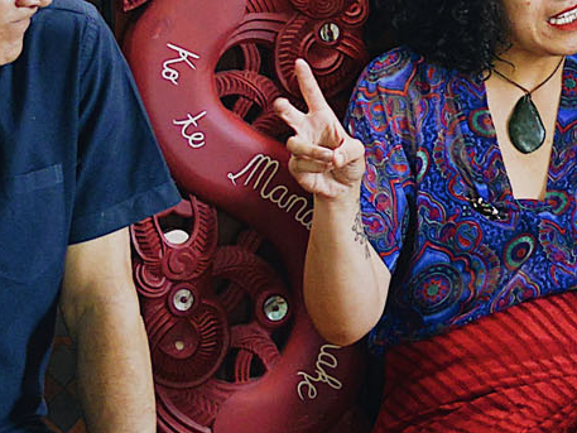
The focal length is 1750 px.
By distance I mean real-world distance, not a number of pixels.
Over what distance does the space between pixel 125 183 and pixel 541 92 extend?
31.3 inches

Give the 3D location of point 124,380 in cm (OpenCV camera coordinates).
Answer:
(-28, 28, 307)

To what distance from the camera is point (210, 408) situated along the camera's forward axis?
344 centimetres

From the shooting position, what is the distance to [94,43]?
3060 mm

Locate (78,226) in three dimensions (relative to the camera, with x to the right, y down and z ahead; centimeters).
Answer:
(-35, 2, 306)

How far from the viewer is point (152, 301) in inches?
135

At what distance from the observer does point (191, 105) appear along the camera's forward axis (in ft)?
11.1

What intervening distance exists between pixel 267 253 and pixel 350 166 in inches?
23.6

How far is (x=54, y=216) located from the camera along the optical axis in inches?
118

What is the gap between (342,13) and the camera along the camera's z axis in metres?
3.41

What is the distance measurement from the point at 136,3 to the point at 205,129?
0.88 ft

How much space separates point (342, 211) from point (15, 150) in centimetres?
54

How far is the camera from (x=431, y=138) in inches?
127

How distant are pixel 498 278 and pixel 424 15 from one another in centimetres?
51

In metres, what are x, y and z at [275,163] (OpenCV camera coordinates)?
(-0.02, -0.10, 3.40)

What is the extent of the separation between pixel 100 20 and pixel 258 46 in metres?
0.43

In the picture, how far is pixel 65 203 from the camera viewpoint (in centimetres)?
302

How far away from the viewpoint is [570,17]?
315cm
